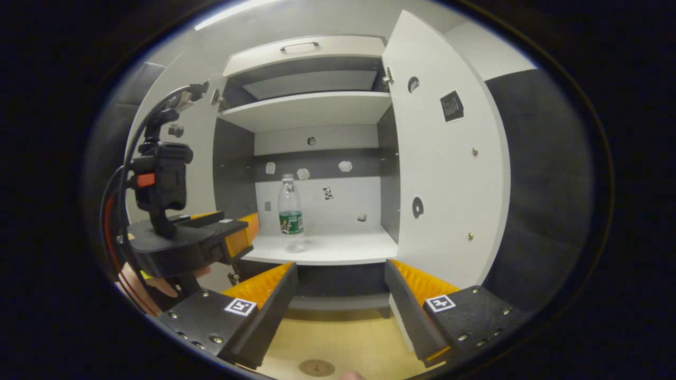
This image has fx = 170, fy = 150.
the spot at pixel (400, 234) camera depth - 37.9 cm
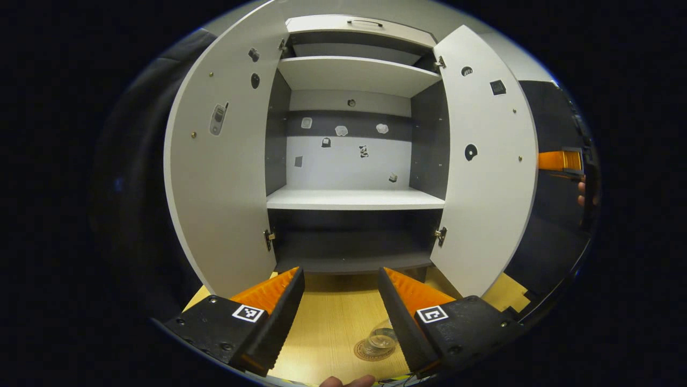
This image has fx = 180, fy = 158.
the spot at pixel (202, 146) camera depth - 14.1 cm
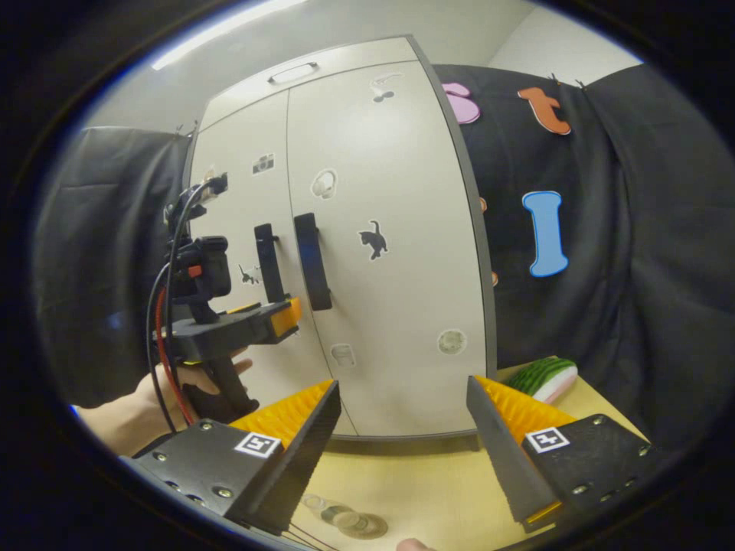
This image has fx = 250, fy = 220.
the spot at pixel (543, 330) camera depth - 66.5 cm
